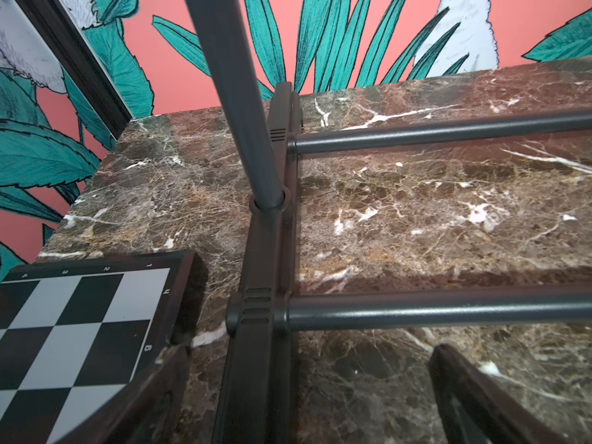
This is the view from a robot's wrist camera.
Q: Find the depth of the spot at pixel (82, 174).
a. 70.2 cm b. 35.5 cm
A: b
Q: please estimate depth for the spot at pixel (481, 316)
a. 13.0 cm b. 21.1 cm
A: a
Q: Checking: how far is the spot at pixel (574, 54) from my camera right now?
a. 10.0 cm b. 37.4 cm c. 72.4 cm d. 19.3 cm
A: b
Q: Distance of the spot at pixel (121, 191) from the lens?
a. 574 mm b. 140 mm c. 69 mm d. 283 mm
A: d
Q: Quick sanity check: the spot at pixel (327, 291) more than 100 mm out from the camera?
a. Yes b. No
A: a
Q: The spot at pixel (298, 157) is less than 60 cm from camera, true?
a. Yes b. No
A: a
